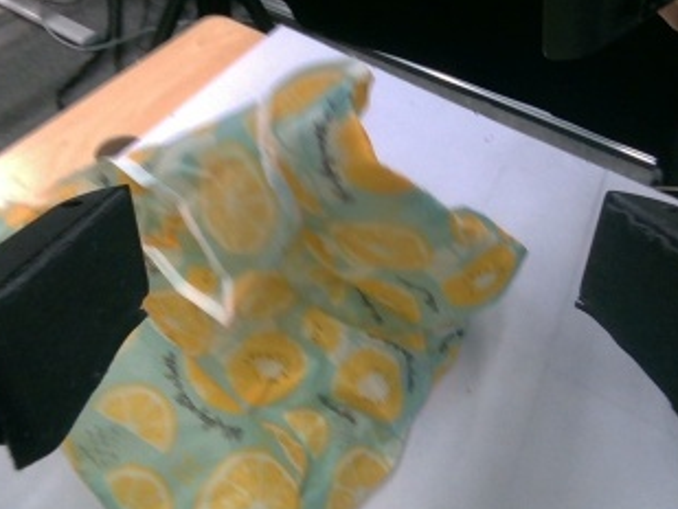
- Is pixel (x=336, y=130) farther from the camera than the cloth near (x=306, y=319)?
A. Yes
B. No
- B
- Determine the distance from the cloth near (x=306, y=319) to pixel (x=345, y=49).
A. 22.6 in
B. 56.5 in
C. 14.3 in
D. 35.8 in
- B
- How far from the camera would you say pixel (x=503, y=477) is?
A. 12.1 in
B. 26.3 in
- A
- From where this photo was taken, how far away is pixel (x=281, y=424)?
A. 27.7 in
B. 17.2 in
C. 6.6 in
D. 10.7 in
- D
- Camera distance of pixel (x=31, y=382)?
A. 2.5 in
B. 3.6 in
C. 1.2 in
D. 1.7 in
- A
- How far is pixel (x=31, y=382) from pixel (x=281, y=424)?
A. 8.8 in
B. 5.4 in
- A
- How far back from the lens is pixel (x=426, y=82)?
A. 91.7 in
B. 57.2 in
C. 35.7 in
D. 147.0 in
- B
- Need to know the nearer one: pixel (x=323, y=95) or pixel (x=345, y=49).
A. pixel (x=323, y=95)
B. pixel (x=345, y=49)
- A
